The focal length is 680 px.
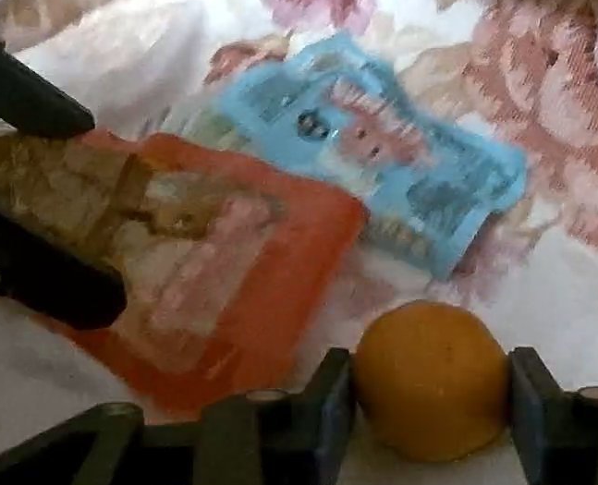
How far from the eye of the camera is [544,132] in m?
0.220

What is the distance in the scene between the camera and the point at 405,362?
123 millimetres

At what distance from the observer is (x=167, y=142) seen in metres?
0.200

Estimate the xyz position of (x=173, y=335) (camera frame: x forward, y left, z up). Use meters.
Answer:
(0.165, 0.031, -0.023)

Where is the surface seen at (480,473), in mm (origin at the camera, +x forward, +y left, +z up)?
(146, -40, -53)

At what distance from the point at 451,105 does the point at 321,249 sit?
0.097 meters

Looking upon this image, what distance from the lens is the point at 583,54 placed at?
216mm

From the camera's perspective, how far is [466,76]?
0.241 m

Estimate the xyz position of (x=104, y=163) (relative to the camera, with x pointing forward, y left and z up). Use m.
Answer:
(0.199, 0.059, 0.023)

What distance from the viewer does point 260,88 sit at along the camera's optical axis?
20.9 cm

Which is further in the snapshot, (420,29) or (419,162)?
(420,29)

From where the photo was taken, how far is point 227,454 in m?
0.081

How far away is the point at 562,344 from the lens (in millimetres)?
167

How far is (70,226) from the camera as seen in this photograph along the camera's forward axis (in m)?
0.187

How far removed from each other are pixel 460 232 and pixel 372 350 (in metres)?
0.073

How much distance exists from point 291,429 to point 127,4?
301 mm

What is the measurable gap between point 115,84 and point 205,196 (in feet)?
0.398

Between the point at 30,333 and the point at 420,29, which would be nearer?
the point at 30,333

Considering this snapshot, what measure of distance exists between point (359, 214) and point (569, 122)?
90 mm

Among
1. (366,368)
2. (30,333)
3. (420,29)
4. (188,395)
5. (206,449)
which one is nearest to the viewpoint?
(206,449)

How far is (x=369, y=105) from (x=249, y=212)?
60 mm

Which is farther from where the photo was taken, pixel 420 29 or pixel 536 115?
pixel 420 29

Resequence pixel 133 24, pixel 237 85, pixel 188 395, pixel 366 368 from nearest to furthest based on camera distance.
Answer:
pixel 366 368 < pixel 188 395 < pixel 237 85 < pixel 133 24
